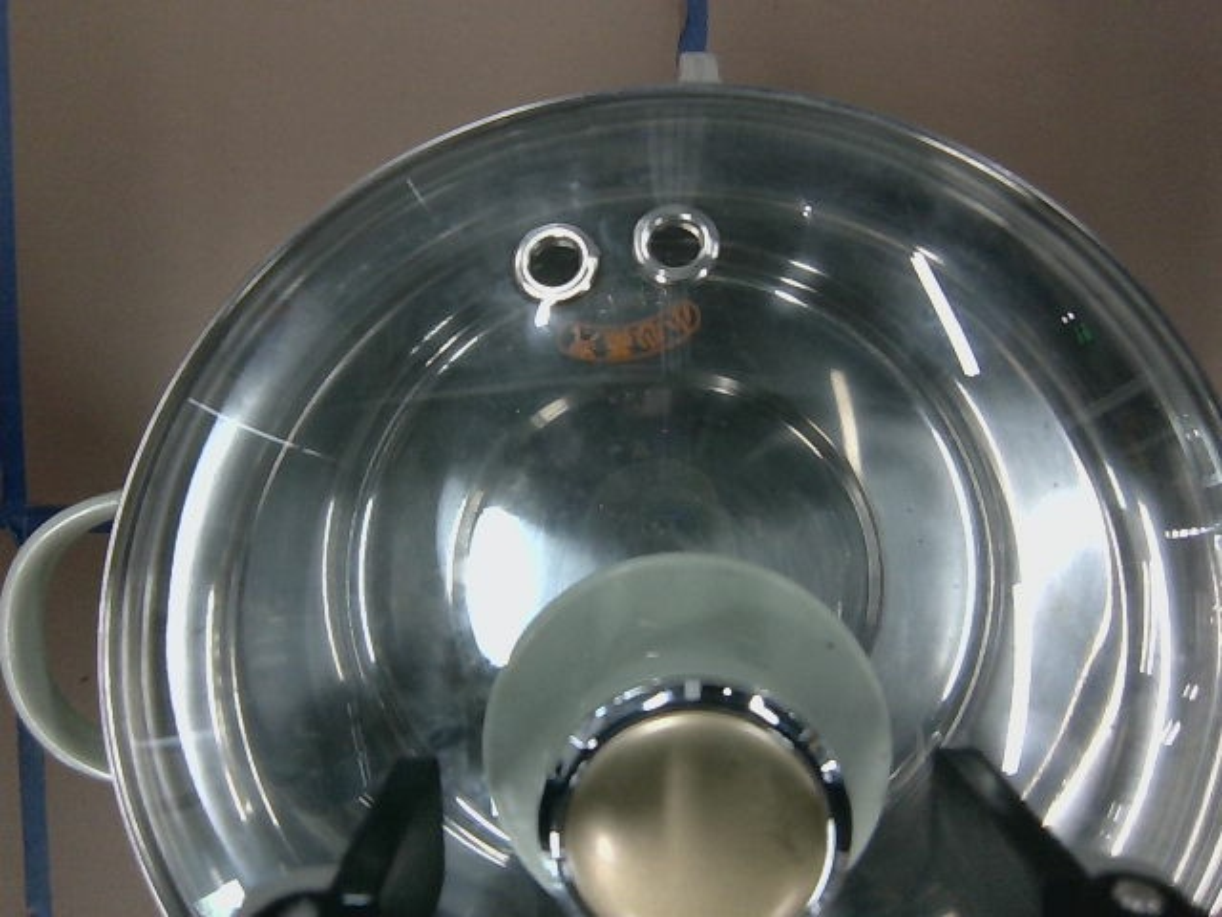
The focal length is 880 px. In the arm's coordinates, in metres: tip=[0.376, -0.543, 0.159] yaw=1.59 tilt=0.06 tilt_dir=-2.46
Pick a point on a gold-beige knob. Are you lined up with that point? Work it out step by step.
Gold-beige knob: at (697, 812)
Where the gripper would land: (682, 784)
Gap right in the picture ≈ 0.001 m
Gap up in the picture ≈ 0.013 m (as if seen from straight overhead; perspective puts the point's pixel below the landing spot)
Picture right, in the arm's axes = (cos(yaw), sin(yaw)) = (cos(1.59), sin(1.59)) = (-0.019, 1.000)
Picture up, in the arm's axes = (-sin(yaw), cos(yaw)) = (-1.000, -0.019)
Move = gap right × picture right + gap up × picture up = 0.001 × (-0.019, 1.000) + 0.013 × (-1.000, -0.019) = (-0.013, 0.001) m
Target = tip + move = (0.376, -0.543) + (-0.013, 0.001) = (0.363, -0.542) m
Distance to move = √((-0.013)² + 0.001²) = 0.013 m
Lined up (within 0.02 m)? 0.013 < 0.02, so yes
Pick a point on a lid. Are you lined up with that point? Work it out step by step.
Lid: at (986, 476)
Where the gripper would land: (682, 784)
Gap right in the picture ≈ 0.080 m
Gap up in the picture ≈ 0.050 m
Picture right, in the arm's axes = (cos(yaw), sin(yaw)) = (cos(1.59), sin(1.59)) = (-0.019, 1.000)
Picture up, in the arm's axes = (-sin(yaw), cos(yaw)) = (-1.000, -0.019)
Move = gap right × picture right + gap up × picture up = 0.080 × (-0.019, 1.000) + 0.050 × (-1.000, -0.019) = (-0.052, 0.079) m
Target = tip + move = (0.376, -0.543) + (-0.052, 0.079) = (0.324, -0.464) m
Distance to move = √((-0.052)² + 0.079²) = 0.095 m
Lined up (within 0.02 m)? 0.095 ≥ 0.02, so no
